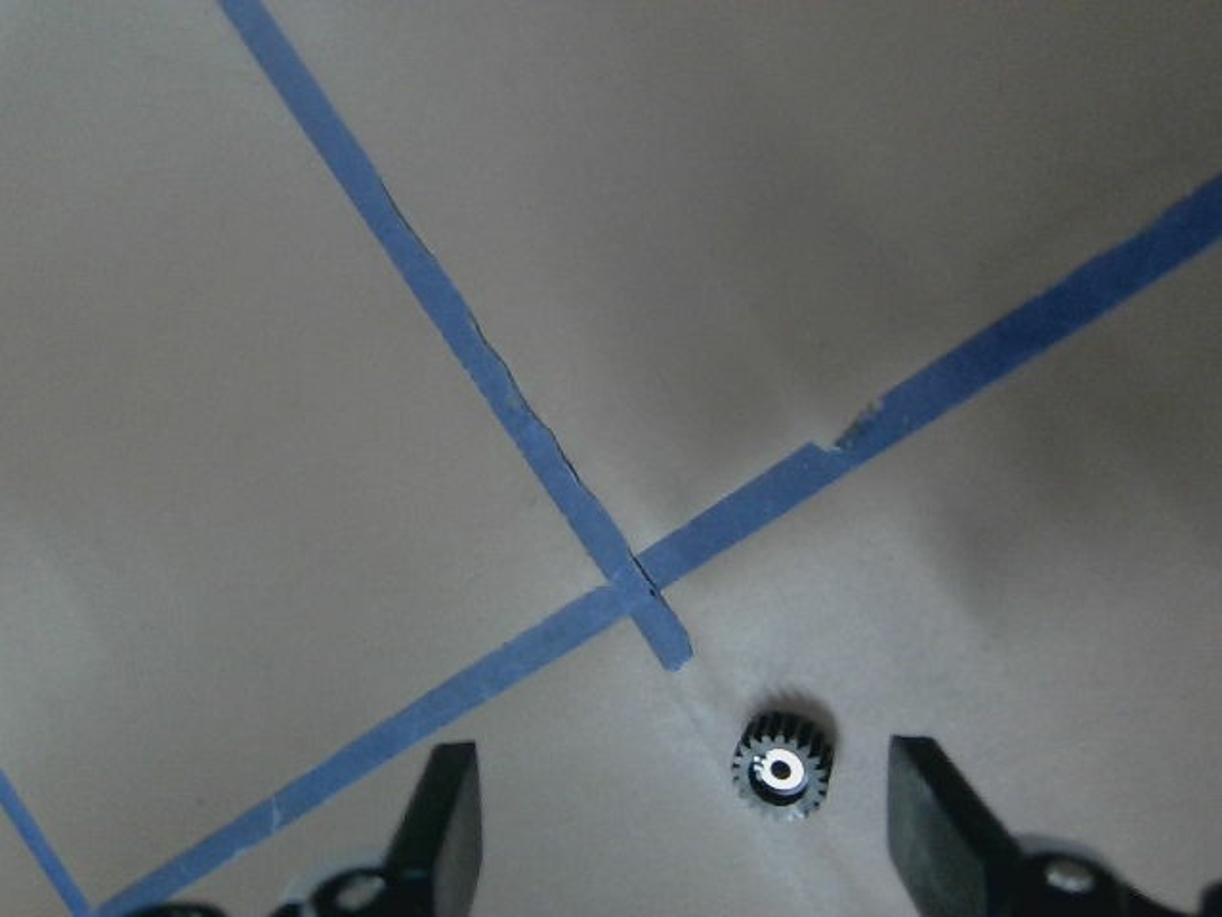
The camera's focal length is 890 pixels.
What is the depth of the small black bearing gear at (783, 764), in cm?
21.1
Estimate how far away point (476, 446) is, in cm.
22.0
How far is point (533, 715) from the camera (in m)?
0.228
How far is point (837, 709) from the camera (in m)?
0.202
